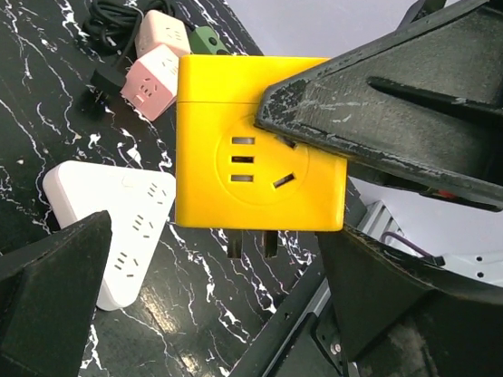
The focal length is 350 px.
- In a copy of this image mirrored top-to-bottom, is the white plug located at x=138, y=197 to the right or left of the yellow cube socket adapter located at x=244, y=178?
- Left.
- Tap the white plug located at x=138, y=197 on its side farthest from the yellow cube socket adapter located at x=244, y=178. Does it scoot right or left as the camera sees it?
- Right.
